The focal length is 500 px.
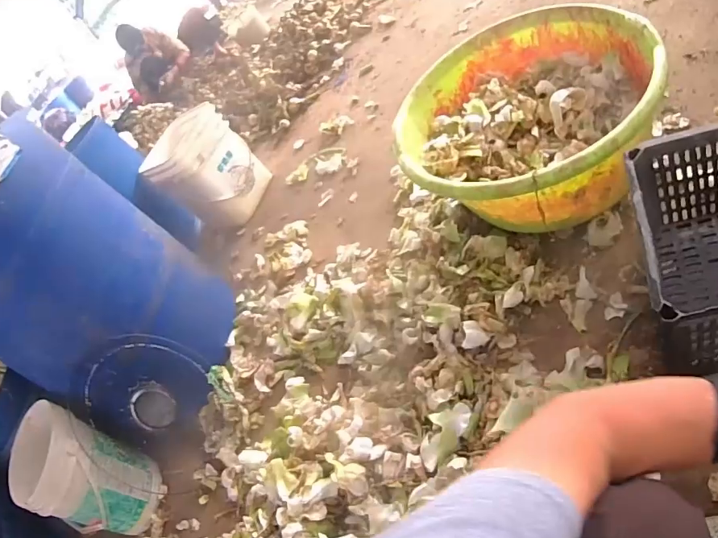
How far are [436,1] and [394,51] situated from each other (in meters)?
0.374

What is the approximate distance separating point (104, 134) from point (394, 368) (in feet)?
4.339

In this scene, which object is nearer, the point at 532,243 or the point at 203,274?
the point at 532,243

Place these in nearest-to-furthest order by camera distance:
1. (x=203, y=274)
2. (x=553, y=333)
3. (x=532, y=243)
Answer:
1. (x=553, y=333)
2. (x=532, y=243)
3. (x=203, y=274)

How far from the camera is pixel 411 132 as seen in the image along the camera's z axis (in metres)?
1.046

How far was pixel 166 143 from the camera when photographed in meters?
1.548

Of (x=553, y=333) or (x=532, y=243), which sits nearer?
(x=553, y=333)

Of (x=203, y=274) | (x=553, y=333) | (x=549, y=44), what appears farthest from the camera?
(x=203, y=274)

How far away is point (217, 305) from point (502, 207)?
2.524 feet

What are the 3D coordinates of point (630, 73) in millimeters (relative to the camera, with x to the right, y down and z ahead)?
(586, -423, 907)

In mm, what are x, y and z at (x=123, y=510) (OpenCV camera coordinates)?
(-614, 620, 1065)

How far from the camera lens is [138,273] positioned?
1092mm

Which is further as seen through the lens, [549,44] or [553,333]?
[549,44]

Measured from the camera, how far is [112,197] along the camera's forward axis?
1.121 metres

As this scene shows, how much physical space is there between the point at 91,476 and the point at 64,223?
1.950 feet

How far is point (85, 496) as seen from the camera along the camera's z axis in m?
0.973

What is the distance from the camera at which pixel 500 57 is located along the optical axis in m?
1.110

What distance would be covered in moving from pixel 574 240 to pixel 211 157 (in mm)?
1113

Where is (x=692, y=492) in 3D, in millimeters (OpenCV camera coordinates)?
(467, 336, 544)

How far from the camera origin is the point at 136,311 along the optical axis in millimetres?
1091

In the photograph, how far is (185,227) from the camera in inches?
69.50

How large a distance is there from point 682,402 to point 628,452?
5.4cm

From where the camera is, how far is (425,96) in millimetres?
1096
